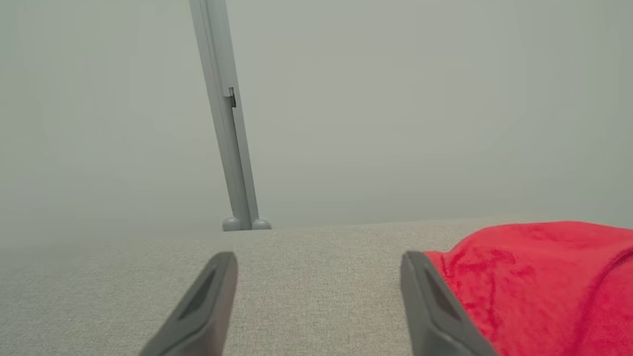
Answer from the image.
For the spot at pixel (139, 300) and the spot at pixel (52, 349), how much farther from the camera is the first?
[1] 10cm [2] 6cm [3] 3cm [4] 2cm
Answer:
[2]
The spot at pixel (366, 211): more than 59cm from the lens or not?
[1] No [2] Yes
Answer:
[2]
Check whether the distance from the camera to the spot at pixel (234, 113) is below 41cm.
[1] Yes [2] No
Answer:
[2]
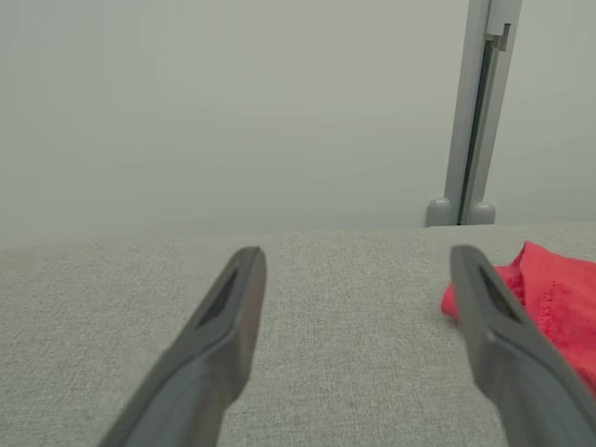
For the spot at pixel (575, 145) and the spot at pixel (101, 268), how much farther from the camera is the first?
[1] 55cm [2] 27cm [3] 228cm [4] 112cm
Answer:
[2]
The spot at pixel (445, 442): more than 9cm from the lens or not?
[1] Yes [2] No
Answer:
[1]
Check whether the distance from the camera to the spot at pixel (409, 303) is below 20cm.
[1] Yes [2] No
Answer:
[2]
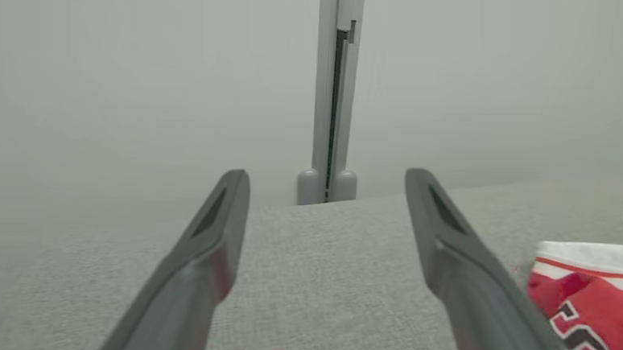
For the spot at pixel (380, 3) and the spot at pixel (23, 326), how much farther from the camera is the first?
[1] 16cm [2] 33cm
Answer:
[2]
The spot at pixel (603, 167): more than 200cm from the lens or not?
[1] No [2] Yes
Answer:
[1]
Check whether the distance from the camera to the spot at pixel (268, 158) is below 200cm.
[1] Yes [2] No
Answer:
[1]
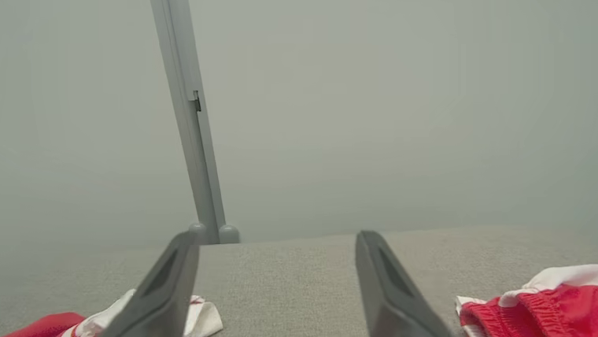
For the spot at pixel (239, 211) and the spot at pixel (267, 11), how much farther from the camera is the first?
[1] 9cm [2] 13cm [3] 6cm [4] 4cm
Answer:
[2]
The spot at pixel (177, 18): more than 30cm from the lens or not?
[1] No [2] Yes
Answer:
[2]
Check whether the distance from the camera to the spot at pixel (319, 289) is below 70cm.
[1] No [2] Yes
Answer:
[2]
